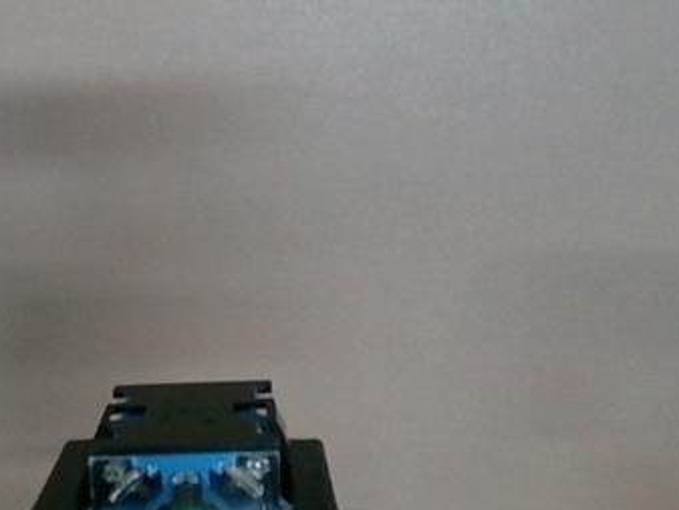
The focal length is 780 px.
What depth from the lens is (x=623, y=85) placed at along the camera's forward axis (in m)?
0.321

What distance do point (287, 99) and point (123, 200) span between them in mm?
77

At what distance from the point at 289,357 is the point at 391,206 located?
0.251 ft

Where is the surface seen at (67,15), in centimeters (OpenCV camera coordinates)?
(-10.5, -9.2, 28.5)

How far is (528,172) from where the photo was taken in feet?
1.067

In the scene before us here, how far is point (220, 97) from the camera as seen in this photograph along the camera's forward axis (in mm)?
301

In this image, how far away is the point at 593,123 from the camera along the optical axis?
1.062ft

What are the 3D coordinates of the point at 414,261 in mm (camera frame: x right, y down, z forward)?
(30, 2, 328)

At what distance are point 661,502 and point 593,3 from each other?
0.221m

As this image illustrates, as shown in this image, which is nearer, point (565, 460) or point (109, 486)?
point (109, 486)

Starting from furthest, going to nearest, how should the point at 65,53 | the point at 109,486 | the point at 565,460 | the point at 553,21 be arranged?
1. the point at 565,460
2. the point at 553,21
3. the point at 65,53
4. the point at 109,486

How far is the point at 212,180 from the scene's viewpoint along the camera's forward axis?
1.014ft

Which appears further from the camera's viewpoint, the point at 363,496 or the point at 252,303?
the point at 363,496

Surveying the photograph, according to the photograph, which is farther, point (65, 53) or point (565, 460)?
point (565, 460)

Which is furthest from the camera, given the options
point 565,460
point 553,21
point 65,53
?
point 565,460

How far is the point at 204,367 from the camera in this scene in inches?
12.93

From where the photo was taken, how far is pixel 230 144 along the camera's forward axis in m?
0.306

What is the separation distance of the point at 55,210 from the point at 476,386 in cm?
19.1

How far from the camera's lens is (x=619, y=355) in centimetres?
35.1

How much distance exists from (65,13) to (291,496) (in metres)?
0.218

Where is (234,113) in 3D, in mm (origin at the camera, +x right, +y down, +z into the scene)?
(-42, -56, 303)

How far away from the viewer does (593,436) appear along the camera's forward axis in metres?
0.360
